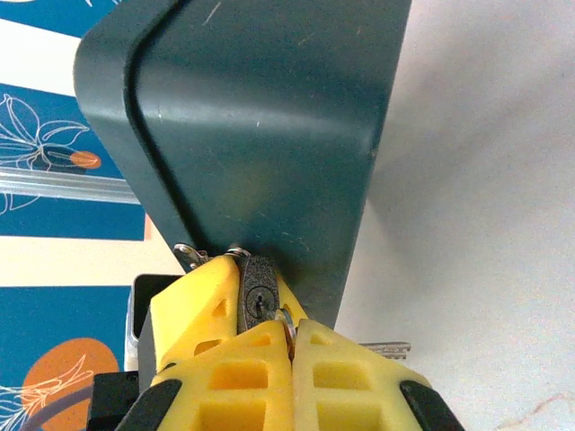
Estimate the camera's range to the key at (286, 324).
Close to 8.9 cm.

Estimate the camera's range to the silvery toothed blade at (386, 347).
Close to 22.7 cm.

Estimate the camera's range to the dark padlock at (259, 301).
Close to 11.8 cm.

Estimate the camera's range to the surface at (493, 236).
Close to 16.9 cm.

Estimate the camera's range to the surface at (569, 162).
Close to 14.2 cm.

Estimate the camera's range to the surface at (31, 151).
Close to 71.8 cm.

